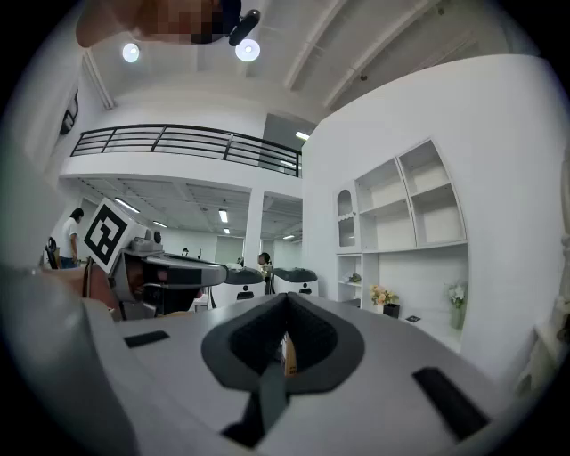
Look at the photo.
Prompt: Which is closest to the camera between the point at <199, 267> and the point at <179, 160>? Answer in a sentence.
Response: That would be the point at <199, 267>.

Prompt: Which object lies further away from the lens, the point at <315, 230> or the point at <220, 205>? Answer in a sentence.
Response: The point at <220, 205>, it's more distant.

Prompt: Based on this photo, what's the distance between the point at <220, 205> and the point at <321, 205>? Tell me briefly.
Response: roughly 9.2 ft

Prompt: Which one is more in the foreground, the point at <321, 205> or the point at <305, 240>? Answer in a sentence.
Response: It's the point at <321, 205>.

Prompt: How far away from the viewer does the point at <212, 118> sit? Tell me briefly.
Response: Approximately 8.6 ft.

